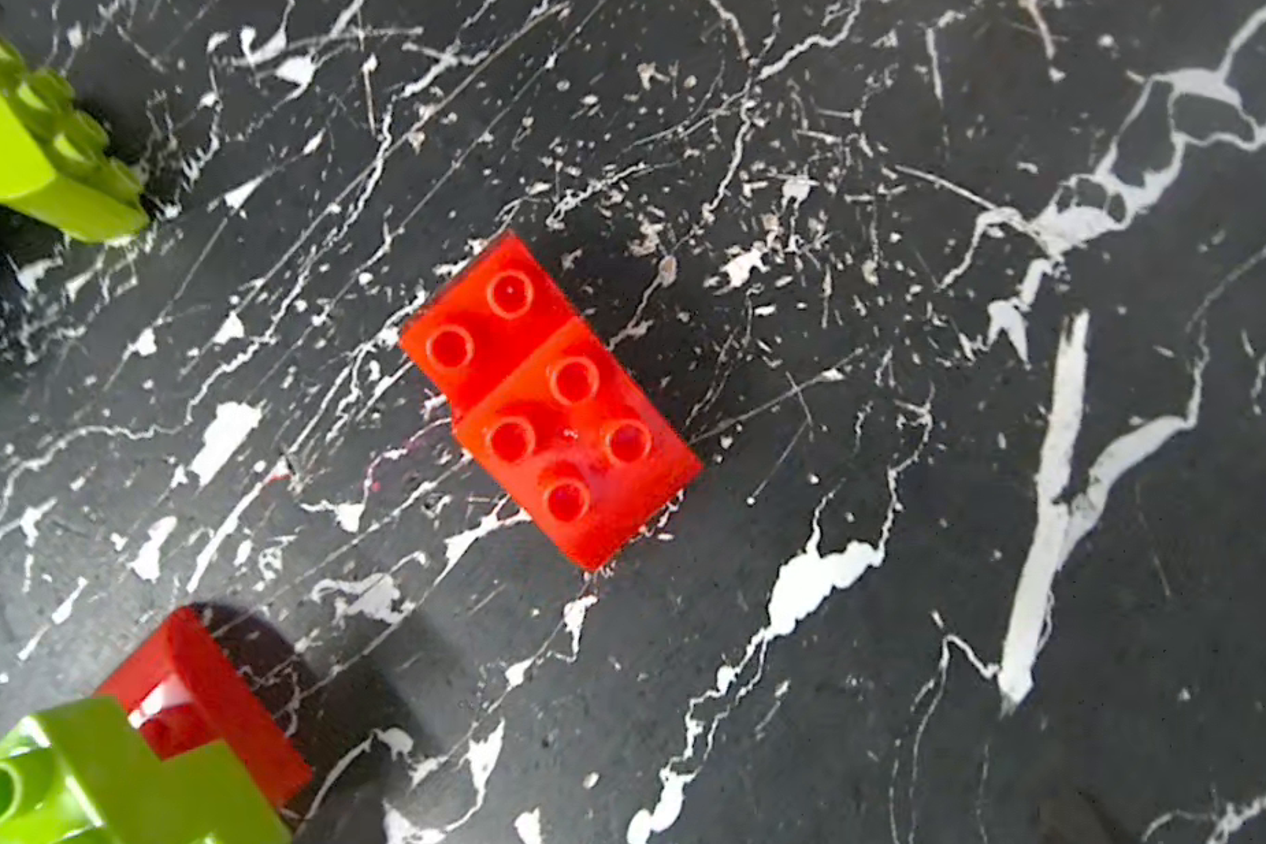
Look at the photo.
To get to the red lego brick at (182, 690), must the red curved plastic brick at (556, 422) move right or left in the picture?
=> left
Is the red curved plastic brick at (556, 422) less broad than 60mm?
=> yep
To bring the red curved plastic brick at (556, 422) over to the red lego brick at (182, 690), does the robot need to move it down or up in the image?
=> down
